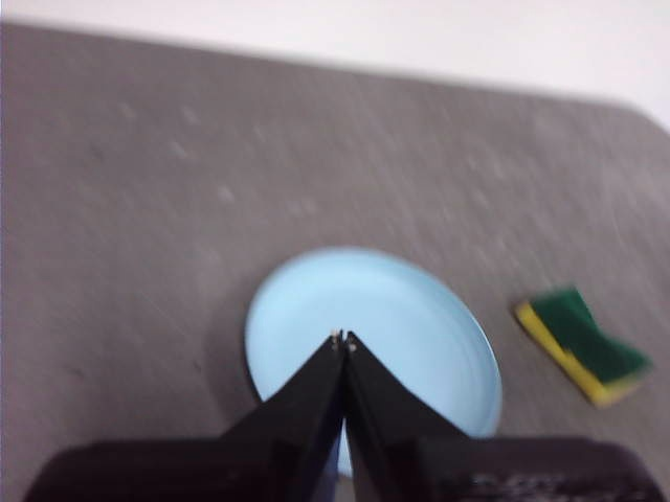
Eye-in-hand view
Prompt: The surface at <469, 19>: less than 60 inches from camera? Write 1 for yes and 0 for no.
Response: 1

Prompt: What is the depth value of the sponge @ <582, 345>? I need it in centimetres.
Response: 43.3 centimetres

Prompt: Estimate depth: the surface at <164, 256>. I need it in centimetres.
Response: 39.8 centimetres

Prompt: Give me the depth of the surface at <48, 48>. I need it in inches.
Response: 22.4 inches

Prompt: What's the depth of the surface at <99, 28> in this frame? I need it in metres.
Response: 0.630 metres

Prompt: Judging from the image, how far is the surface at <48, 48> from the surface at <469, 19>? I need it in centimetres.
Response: 62.0 centimetres

